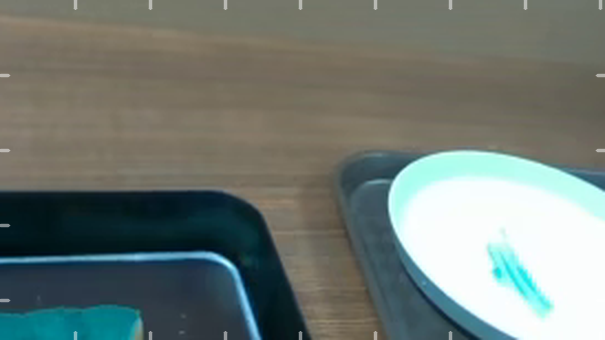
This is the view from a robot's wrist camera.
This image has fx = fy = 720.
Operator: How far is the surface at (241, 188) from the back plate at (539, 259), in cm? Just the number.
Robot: 18.5
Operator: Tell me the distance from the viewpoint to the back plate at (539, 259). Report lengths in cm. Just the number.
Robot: 43.6
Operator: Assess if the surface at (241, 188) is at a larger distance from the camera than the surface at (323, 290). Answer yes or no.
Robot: yes
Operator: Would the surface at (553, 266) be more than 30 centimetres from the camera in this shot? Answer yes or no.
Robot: yes
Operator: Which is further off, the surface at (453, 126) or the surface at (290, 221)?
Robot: surface at (453, 126)
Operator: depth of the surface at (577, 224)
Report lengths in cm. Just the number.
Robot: 47.6
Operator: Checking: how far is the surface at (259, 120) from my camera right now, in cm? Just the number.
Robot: 51.9
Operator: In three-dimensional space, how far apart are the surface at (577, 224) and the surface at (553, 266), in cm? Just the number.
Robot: 5.7
